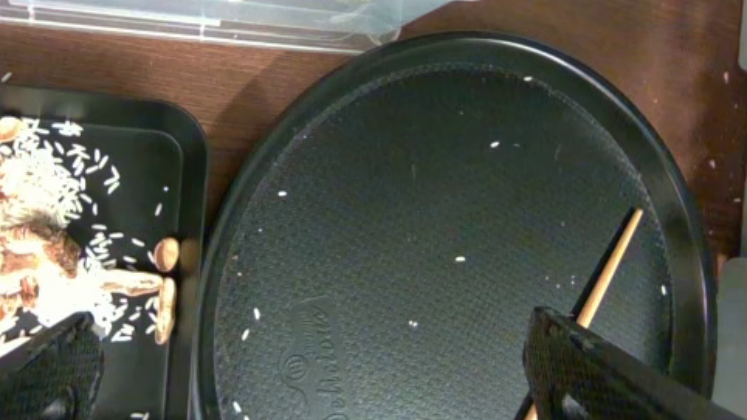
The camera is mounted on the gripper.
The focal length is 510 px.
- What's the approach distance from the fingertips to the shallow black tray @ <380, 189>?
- Roughly 7.8 in.
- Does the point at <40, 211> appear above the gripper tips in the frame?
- Yes.
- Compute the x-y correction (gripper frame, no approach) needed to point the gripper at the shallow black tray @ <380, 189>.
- You'd move 1.5 in right and 3.1 in down.
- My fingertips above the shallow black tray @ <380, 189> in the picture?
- No.
